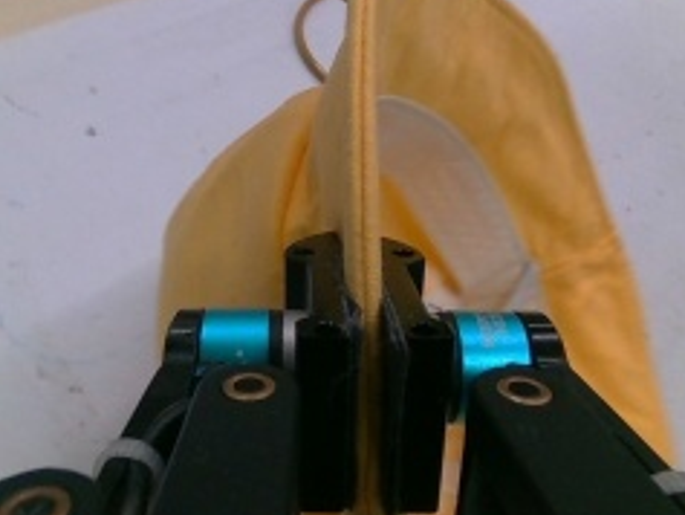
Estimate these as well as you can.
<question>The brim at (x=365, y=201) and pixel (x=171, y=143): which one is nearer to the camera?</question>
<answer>The brim at (x=365, y=201)</answer>
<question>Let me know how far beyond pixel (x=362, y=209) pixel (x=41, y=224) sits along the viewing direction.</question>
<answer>17.1 cm</answer>
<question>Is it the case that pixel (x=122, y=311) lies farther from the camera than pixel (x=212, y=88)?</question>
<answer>Nope</answer>
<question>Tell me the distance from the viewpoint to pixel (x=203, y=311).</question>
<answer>8.9 cm</answer>
